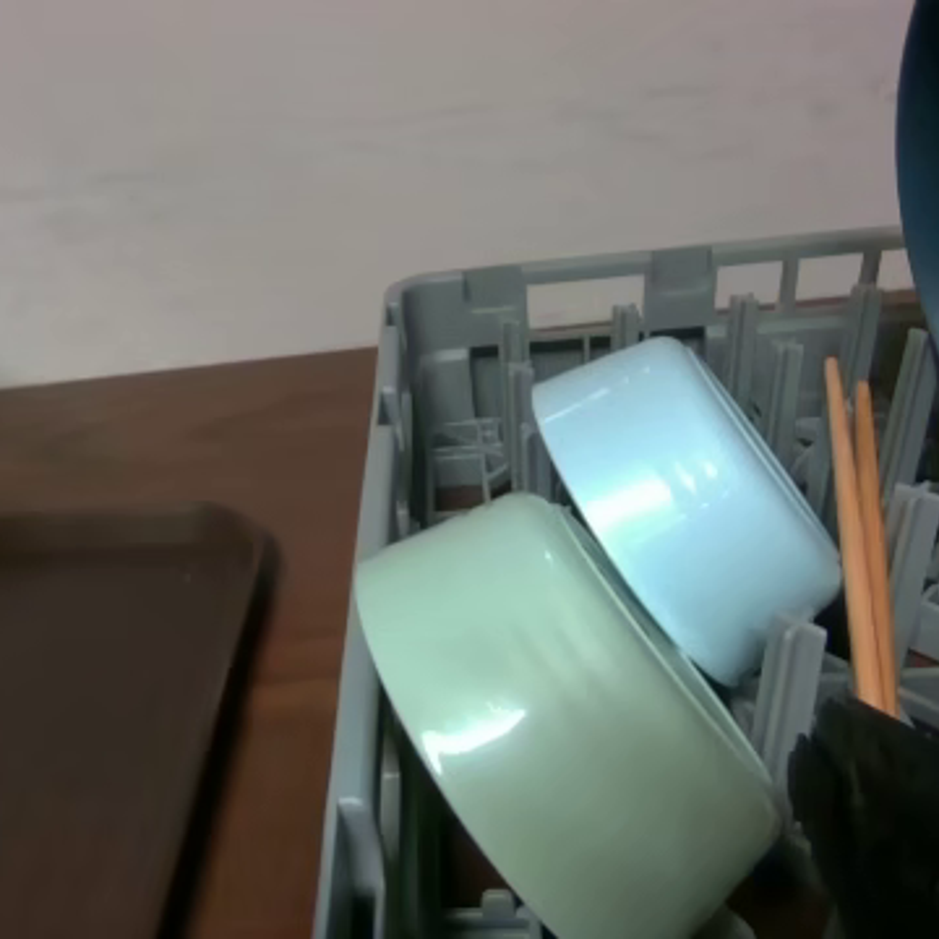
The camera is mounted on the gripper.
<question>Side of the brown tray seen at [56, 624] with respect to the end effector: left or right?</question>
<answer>Left, no doubt.</answer>
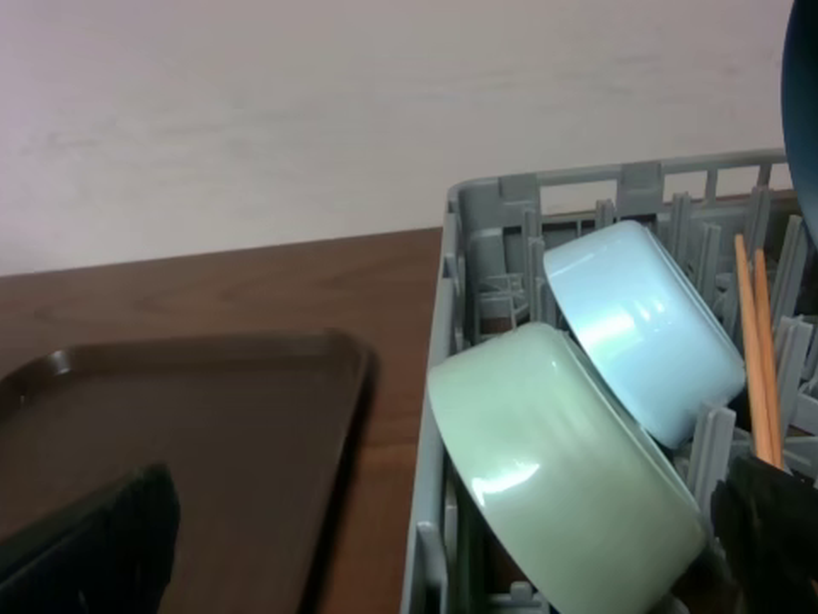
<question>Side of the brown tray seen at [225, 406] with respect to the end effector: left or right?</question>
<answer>Left, no doubt.</answer>
